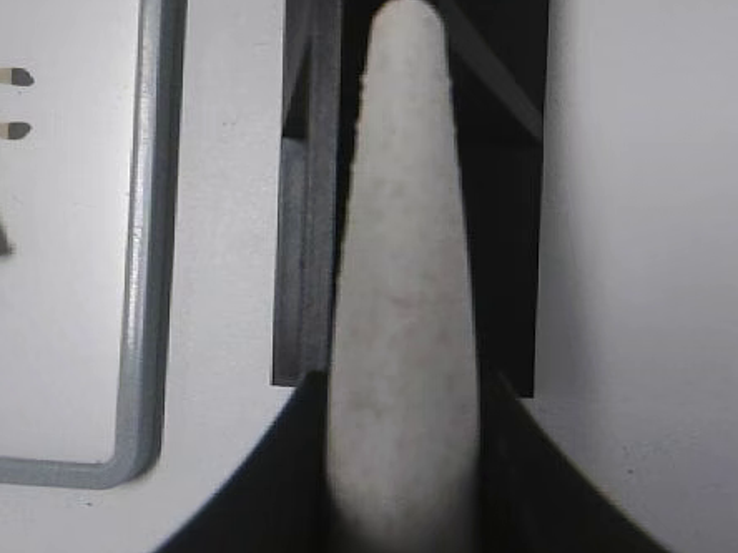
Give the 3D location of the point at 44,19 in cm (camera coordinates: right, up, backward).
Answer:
(-9.6, 7.6, -24.7)

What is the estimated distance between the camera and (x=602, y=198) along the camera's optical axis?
23.9cm

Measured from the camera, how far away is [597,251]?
0.240 metres

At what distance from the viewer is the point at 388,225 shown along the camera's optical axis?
9.6 cm

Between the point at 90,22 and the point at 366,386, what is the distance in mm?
198

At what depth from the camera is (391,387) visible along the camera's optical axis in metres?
0.088

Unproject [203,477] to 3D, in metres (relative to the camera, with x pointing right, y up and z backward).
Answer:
(-0.050, -0.061, -0.253)

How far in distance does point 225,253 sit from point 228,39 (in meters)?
0.065

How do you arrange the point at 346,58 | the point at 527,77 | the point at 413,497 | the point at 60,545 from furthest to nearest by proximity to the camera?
the point at 60,545, the point at 527,77, the point at 346,58, the point at 413,497

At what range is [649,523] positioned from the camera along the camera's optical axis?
0.241m

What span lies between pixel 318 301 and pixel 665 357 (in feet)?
0.518

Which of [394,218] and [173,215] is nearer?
[394,218]

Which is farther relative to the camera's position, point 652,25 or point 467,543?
point 652,25

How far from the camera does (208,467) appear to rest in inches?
9.96

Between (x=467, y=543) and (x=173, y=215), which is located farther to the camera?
(x=173, y=215)

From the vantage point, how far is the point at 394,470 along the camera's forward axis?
0.279 ft

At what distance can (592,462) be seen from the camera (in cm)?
24.2

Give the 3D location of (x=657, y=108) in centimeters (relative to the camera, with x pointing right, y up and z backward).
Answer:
(8.5, 5.0, -23.7)

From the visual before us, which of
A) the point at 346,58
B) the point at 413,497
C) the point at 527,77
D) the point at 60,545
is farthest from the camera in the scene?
the point at 60,545

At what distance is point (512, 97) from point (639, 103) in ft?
0.220

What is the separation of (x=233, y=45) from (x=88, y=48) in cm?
4.2

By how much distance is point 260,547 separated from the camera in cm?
7.6

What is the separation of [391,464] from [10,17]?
8.58 inches
